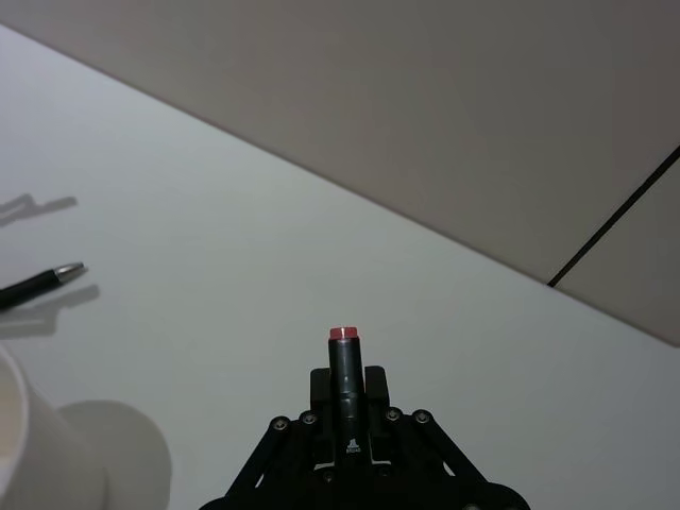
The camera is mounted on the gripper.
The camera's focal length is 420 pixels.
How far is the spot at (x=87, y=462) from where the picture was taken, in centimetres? 18.4 centimetres
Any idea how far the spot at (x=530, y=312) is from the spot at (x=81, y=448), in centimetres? 28.2 centimetres
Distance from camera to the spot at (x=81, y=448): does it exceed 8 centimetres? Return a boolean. True
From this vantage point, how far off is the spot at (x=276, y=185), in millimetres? 347 millimetres
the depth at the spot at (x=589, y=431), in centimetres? 25.9 centimetres
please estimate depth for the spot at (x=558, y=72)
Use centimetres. 21.3 centimetres
